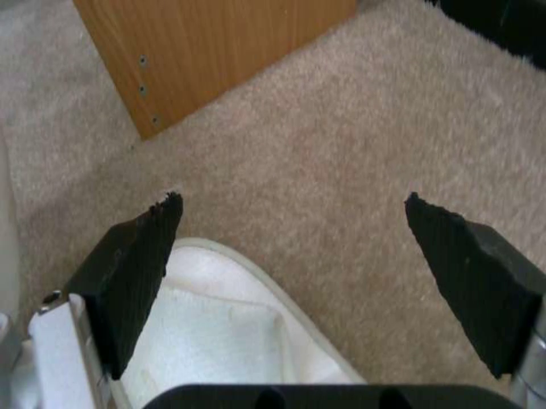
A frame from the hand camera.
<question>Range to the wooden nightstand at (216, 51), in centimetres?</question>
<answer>31.1 centimetres, roughly.</answer>
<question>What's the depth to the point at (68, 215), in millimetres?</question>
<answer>I'd estimate 291 millimetres.</answer>
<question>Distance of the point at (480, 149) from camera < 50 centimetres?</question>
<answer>yes</answer>
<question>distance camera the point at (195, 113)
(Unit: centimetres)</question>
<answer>The camera is 33.7 centimetres from the point at (195, 113).</answer>
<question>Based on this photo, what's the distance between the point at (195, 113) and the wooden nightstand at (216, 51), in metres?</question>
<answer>Somewhere around 0.061 metres.</answer>
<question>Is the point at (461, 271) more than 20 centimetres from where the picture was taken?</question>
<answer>no</answer>
